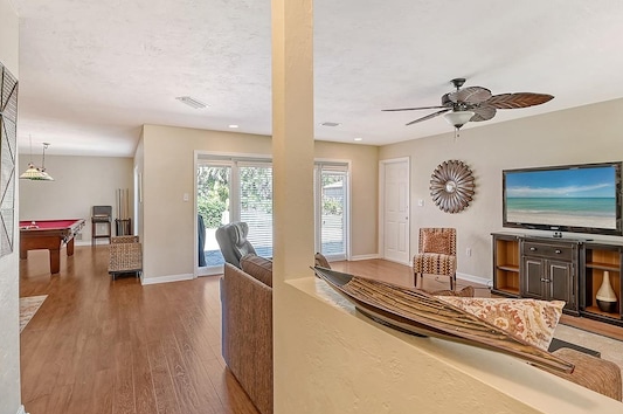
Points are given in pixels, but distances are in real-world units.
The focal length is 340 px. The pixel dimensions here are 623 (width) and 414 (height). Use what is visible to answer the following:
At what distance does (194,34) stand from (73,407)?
249 centimetres

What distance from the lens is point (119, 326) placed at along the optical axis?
10.9 feet

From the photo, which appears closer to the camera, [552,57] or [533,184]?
[552,57]

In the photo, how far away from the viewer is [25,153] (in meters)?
7.85

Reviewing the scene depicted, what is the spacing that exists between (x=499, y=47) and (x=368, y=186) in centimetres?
476

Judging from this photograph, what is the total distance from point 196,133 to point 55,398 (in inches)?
160

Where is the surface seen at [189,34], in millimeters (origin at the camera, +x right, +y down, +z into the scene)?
(-817, -1155, 2191)

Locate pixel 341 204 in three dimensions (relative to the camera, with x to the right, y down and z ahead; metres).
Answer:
(0.59, -0.07, 7.01)

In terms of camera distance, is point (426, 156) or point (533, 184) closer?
point (533, 184)

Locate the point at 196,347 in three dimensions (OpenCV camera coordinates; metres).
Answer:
(-0.99, 1.21, 2.93)

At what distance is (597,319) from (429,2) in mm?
3815

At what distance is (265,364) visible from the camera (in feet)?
6.49

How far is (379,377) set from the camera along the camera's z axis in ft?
2.66

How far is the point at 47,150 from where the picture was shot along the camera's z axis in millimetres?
7718

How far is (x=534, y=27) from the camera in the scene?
88.1 inches

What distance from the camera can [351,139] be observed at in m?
6.51

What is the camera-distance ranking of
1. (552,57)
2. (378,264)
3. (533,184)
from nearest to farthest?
1. (552,57)
2. (533,184)
3. (378,264)

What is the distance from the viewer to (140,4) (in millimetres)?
1815

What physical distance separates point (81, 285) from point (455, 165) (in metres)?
5.96

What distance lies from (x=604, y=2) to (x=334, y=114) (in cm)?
281

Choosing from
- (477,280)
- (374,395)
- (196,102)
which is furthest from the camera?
(477,280)

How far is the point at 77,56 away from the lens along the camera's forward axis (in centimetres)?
247
